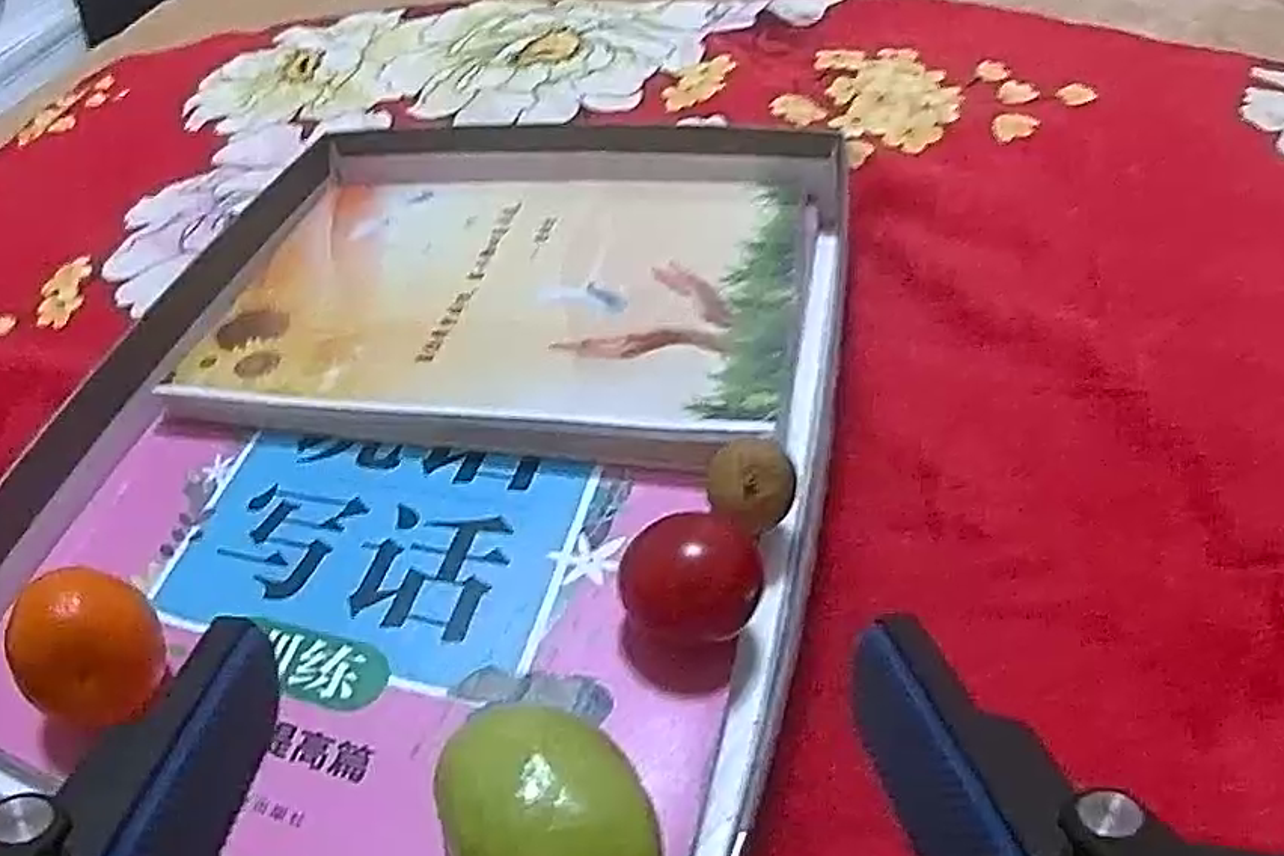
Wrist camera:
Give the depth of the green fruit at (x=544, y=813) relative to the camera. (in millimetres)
145 millimetres

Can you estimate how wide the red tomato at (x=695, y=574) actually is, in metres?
0.03 metres

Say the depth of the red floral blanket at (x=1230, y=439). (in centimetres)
21 centimetres

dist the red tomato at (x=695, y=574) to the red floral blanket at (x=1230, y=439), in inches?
6 inches

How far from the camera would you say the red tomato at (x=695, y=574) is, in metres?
0.19 metres

